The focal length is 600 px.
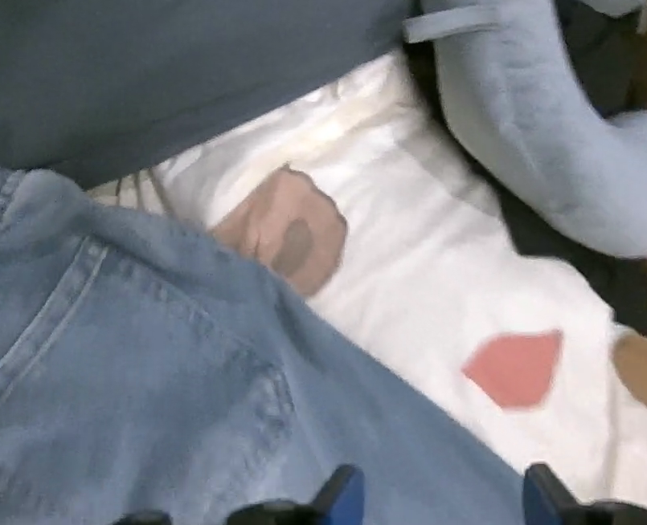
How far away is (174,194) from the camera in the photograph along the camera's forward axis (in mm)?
348

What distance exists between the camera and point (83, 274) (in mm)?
288

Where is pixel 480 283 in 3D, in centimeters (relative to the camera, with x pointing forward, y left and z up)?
(35.7, -9.6, -1.3)

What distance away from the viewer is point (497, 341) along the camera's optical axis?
13.92 inches

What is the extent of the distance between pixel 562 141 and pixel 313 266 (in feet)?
0.560

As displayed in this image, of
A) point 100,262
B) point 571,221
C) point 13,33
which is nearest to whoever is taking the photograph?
point 13,33

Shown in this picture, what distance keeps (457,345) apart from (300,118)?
17.2 centimetres

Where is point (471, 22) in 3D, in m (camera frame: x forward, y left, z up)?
(0.324, -0.081, 0.144)

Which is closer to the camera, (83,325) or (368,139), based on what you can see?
(83,325)

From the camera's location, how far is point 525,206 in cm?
38.0

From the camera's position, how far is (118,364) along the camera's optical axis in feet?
0.947

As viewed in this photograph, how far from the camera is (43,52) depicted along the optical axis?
0.835ft

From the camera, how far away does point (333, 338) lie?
326 millimetres

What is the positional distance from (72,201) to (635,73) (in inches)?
17.56

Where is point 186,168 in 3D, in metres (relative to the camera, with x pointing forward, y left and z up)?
(0.349, 0.084, 0.057)

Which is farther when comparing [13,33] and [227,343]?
[227,343]

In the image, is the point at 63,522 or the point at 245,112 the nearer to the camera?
the point at 63,522

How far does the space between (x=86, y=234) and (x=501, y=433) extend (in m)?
0.271

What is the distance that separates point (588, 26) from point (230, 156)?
0.282 m

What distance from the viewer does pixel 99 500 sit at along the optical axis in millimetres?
255

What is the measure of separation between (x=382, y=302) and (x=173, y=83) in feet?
0.571

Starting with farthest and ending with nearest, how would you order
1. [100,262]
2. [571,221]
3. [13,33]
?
1. [571,221]
2. [100,262]
3. [13,33]

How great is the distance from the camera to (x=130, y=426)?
27.6 centimetres
